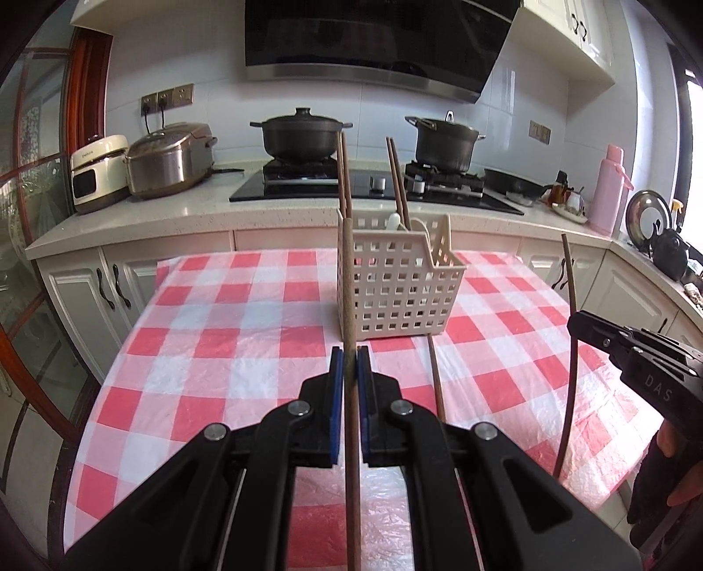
Question: Is the surface at x=302, y=169 more than 86 centimeters from where the picture was taken?
Answer: No.

Question: Distance of the surface at x=457, y=226 from camera < 40 centimeters?
Answer: No.

Question: distance the surface at x=457, y=226 and the surface at x=122, y=327
In centimeters, please. Just the number.
Answer: 94.8

Question: distance from camera to the surface at x=505, y=345, in centimeters? Just the number.
Answer: 33.9

Question: Work out how far the surface at x=173, y=189 is from the camera's viewpoint. In centimeters, please. Just the number.
Answer: 62.1

Question: What's the depth of the surface at x=499, y=245 in this frame, in centimeters? Just the number.
Answer: 63.0

